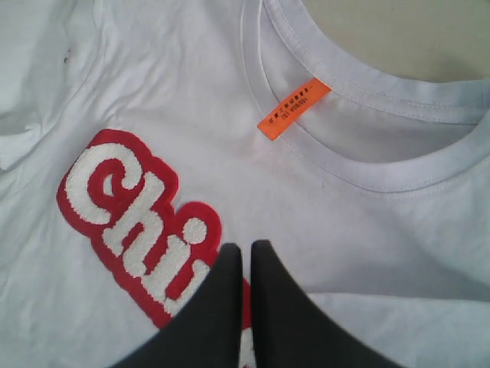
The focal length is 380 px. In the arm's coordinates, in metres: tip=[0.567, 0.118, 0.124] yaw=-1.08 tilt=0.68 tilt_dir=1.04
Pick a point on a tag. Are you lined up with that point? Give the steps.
Tag: pixel (292, 107)
Spot straight below the gripper: (317, 263)
Error right in the picture ~ -0.011 m
Error up in the picture ~ 0.094 m
Picture right, in the arm's axes = (cos(yaw), sin(yaw)) = (cos(-1.08), sin(-1.08)) = (0.471, -0.882)
Picture up, in the arm's axes = (-sin(yaw), cos(yaw)) = (0.882, 0.471)
Move = error right * picture right + error up * picture up = -0.011 * (0.471, -0.882) + 0.094 * (0.882, 0.471) = (0.078, 0.054) m
New position = tip + move = (0.567, 0.118) + (0.078, 0.054) = (0.645, 0.172) m
Distance to move = sqrt(0.078**2 + 0.054**2) = 0.095 m
Lined up (within 0.02 m)? 0.095 >= 0.02, so no
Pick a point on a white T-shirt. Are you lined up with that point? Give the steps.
White T-shirt: pixel (368, 197)
Spot straight below the gripper: (317, 263)
Error right in the picture ~ 0.031 m
Error up in the picture ~ 0.038 m
Picture right, in the arm's axes = (cos(yaw), sin(yaw)) = (cos(-1.08), sin(-1.08)) = (0.471, -0.882)
Picture up, in the arm's axes = (-sin(yaw), cos(yaw)) = (0.882, 0.471)
Move = error right * picture right + error up * picture up = 0.031 * (0.471, -0.882) + 0.038 * (0.882, 0.471) = (0.048, -0.009) m
New position = tip + move = (0.567, 0.118) + (0.048, -0.009) = (0.615, 0.109) m
Distance to move = sqrt(0.048**2 + (-0.009)**2) = 0.049 m
Lined up (within 0.02 m)? 0.049 >= 0.02, so no
